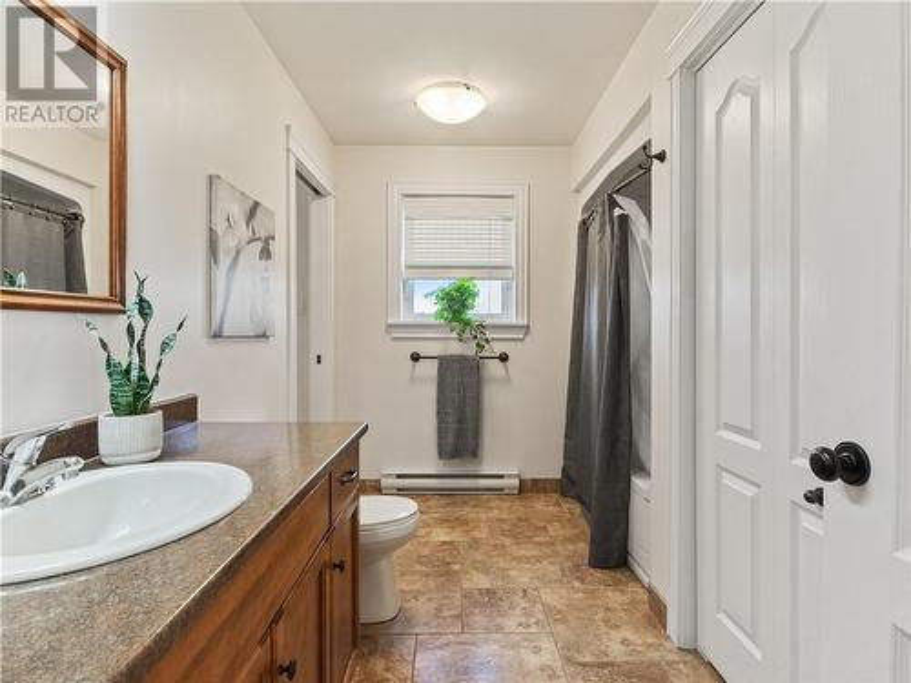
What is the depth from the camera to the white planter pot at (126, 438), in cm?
115.4
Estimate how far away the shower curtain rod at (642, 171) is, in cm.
225.0
